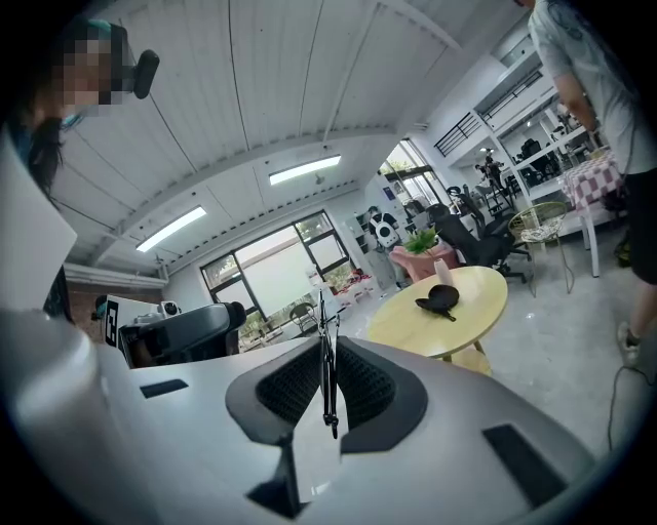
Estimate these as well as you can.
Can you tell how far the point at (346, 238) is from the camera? 3.66 m
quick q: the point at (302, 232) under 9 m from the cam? yes
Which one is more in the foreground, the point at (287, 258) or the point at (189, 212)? the point at (189, 212)
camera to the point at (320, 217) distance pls 4.13 m
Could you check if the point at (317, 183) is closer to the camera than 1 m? no
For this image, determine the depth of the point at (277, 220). 3.58 m
